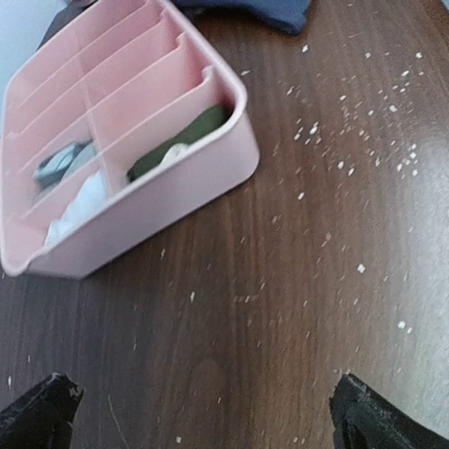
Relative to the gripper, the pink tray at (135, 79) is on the left.
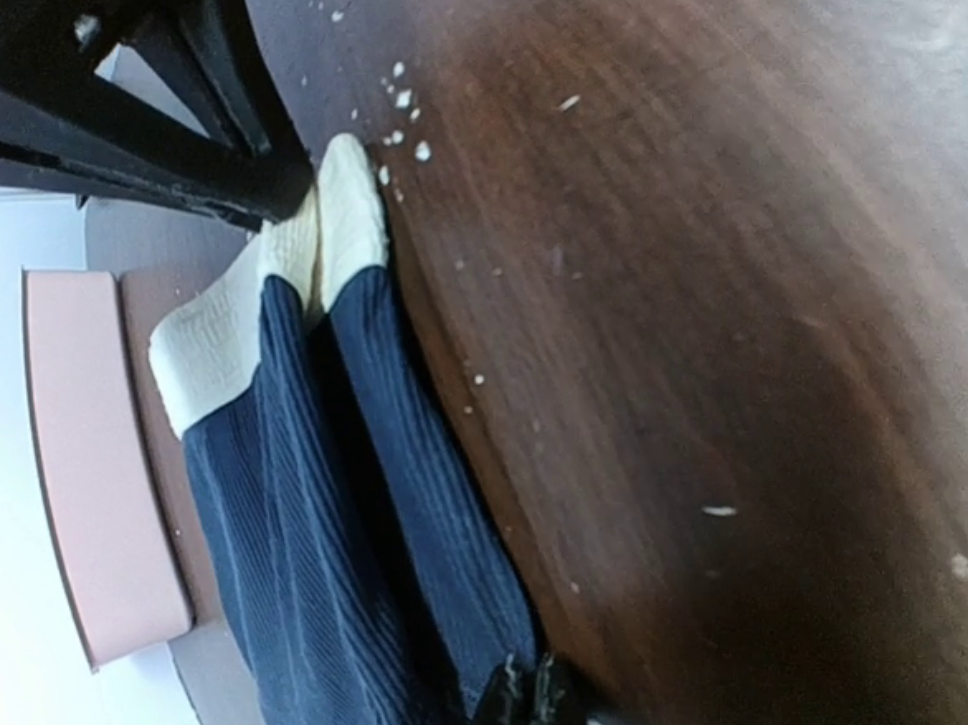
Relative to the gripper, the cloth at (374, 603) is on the left.
